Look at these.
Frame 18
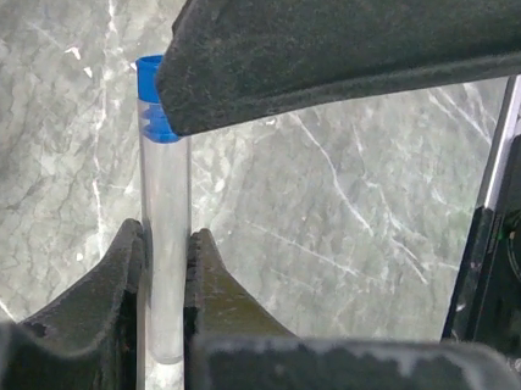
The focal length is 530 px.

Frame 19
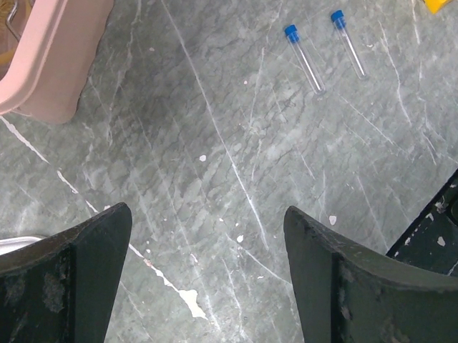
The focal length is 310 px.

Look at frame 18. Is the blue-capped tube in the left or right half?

left

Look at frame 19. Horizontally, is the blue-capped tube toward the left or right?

right

